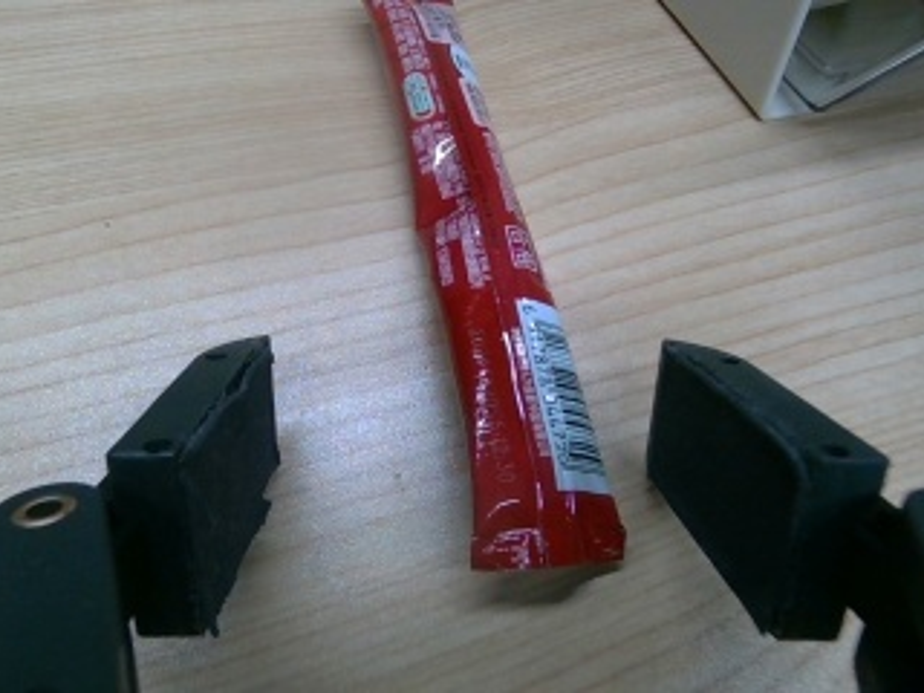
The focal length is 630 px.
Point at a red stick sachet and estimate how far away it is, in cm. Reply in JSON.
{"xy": [547, 524], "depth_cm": 9.2}
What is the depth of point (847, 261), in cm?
13.5
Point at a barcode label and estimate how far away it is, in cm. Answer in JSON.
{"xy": [581, 474], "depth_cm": 9.6}
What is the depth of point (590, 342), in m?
0.123
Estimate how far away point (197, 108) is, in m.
0.151
